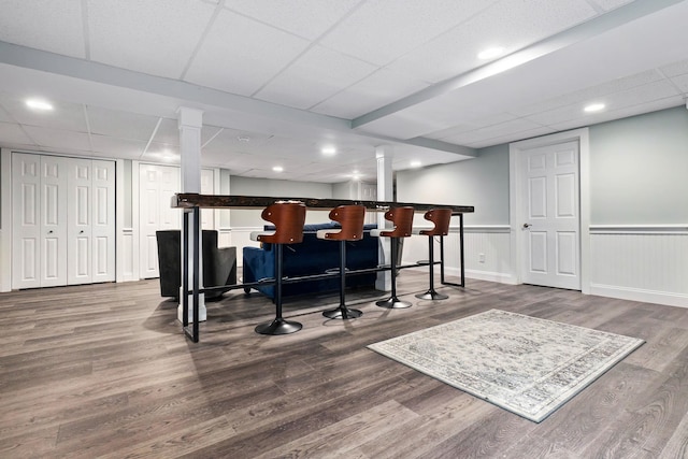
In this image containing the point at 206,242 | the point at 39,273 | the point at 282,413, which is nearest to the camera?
the point at 282,413

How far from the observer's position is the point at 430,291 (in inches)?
169

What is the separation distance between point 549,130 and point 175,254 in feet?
17.8

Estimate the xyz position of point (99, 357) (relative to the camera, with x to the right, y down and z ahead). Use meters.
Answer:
(-1.78, 0.93, 2.46)

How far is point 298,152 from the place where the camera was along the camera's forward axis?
5.75 m

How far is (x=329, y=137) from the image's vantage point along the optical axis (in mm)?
4594

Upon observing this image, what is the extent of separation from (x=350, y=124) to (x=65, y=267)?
5.37 metres

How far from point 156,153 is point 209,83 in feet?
10.2

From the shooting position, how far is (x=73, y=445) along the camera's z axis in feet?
4.77

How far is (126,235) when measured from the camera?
6266 millimetres

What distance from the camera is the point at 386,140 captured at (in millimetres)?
4840

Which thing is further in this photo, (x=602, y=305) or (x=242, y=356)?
(x=602, y=305)

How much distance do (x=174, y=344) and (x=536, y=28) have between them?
361cm

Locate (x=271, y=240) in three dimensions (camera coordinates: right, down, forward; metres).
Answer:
(-0.62, 0.09, 2.87)

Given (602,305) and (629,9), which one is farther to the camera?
(602,305)

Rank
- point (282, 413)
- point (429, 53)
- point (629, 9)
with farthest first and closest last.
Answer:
point (429, 53) → point (629, 9) → point (282, 413)

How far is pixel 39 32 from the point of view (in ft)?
7.82

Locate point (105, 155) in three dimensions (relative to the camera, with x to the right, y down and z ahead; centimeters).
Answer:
(-412, -128, 585)

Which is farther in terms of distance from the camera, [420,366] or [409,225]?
[409,225]

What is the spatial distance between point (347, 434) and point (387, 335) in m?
1.40

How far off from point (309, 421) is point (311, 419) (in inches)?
0.8

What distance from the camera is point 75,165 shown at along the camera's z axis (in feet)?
19.0

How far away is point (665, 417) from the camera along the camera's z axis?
5.38ft
